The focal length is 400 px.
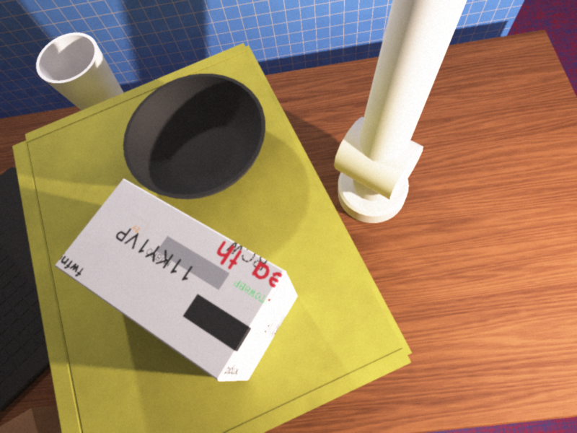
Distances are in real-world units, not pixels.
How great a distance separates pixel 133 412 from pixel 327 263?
0.168 meters

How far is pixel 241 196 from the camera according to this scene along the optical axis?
323 mm

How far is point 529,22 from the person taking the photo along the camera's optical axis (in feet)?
4.992

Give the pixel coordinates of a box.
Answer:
(181, 281)

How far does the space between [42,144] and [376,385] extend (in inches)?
17.84

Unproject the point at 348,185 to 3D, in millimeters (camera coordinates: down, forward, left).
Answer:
(-43, 567, -84)

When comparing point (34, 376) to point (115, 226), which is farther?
point (34, 376)

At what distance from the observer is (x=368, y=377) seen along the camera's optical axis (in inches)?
10.36

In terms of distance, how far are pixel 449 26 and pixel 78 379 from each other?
0.391 meters

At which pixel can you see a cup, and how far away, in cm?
(71, 63), 45.6 cm

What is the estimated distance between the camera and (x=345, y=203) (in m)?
0.561

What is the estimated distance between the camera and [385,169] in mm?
462

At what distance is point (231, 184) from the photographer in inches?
11.60

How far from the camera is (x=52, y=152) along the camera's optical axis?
1.183 feet

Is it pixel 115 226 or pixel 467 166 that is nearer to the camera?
pixel 115 226

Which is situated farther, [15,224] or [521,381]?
[15,224]

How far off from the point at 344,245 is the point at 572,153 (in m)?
0.483

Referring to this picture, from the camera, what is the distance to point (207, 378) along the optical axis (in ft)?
0.901

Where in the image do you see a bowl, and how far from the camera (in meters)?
[194, 136], 0.345 meters

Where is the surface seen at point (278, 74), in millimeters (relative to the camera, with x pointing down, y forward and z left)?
(-247, 698, 18)
